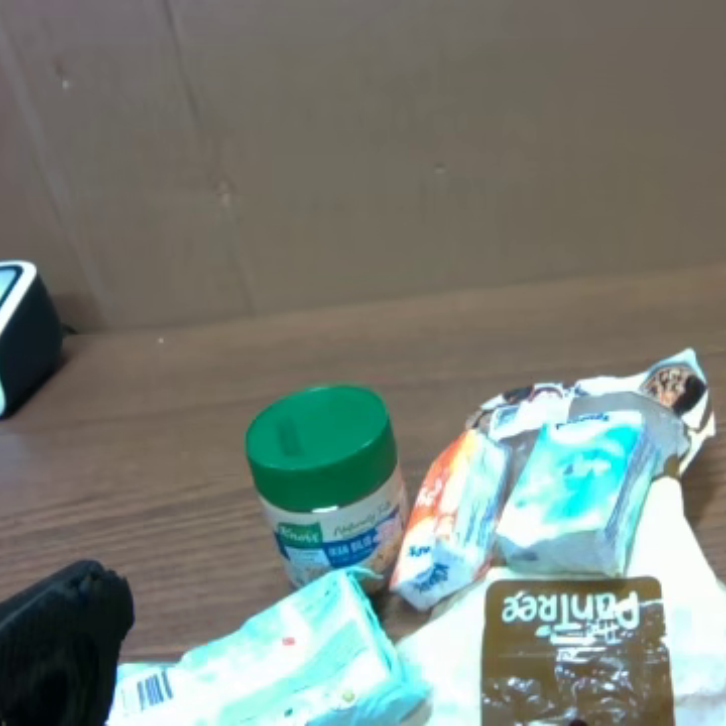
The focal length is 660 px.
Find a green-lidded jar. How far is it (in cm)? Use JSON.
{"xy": [319, 436], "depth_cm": 28.6}
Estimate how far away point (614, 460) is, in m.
0.262
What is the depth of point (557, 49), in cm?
53.1
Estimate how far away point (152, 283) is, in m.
0.616
